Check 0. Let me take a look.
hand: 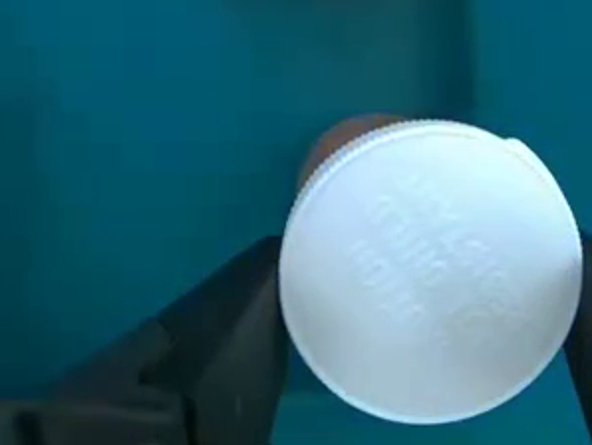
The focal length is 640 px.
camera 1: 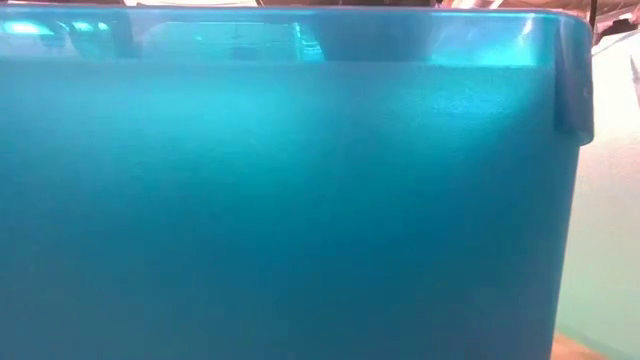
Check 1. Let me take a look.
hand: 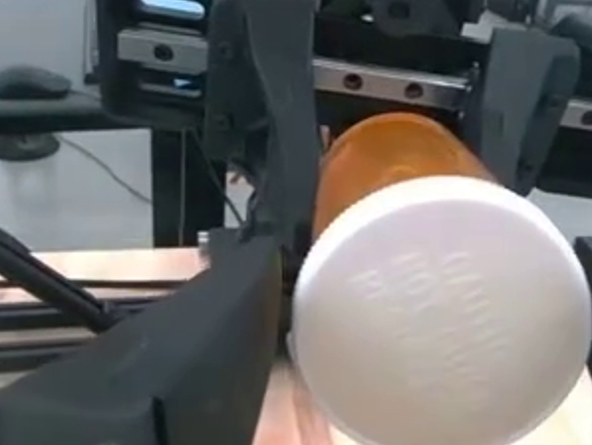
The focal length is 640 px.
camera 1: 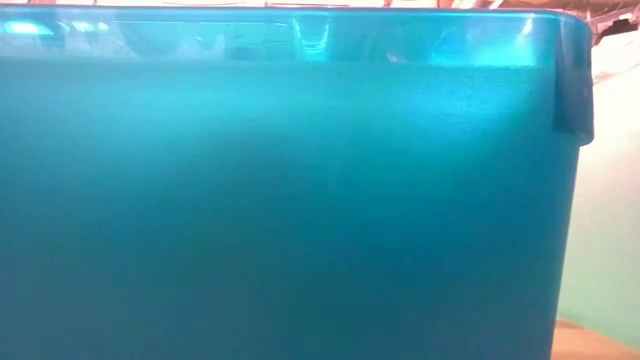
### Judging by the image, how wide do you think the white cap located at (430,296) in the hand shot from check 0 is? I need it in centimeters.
4.4 centimetres

